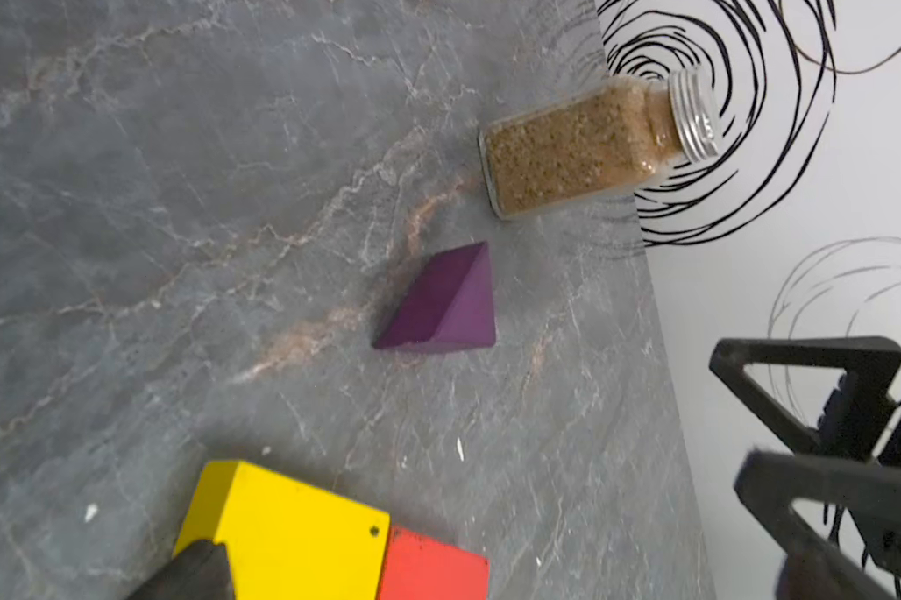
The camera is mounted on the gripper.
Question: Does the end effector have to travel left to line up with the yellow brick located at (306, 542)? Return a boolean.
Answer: True

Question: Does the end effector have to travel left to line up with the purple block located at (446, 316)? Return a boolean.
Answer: True

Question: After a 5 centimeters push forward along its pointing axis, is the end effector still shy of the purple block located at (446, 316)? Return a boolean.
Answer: True

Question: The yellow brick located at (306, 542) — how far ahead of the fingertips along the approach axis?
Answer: I'd say 4.6 centimeters.

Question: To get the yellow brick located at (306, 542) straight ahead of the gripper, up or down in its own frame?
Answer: To aim directly at the yellow brick located at (306, 542), the end effector must shift, in its own frame, down.

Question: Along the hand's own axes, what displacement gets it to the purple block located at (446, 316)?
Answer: Move the gripper 2.0 centimeters left, 3.6 centimeters down and 11.6 centimeters forward.

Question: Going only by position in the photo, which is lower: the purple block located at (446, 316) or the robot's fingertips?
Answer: In the photo, the robot's fingertips appear lower than the purple block located at (446, 316).

